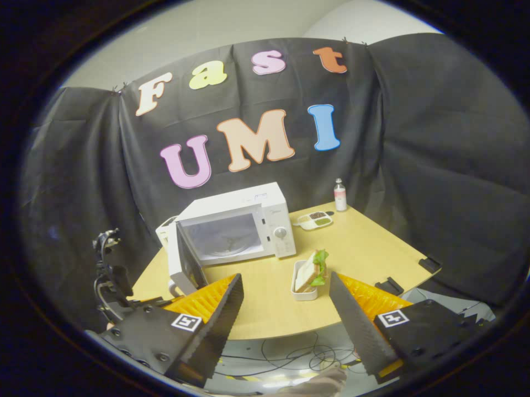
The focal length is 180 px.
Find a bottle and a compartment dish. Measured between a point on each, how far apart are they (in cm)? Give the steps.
Bottle: at (339, 194), depth ≈ 87.1 cm
Compartment dish: at (316, 220), depth ≈ 85.6 cm
Gap in the image plane ≈ 19.1 cm
Depth gap = 87.1 − 85.6 = 1.5 cm
Distance = √(gap in the image plane² + depth gap²) = √(19.1² + 1.5²) = 19.2 cm
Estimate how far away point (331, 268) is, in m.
0.54
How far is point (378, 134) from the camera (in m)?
0.90
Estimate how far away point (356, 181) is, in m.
1.02
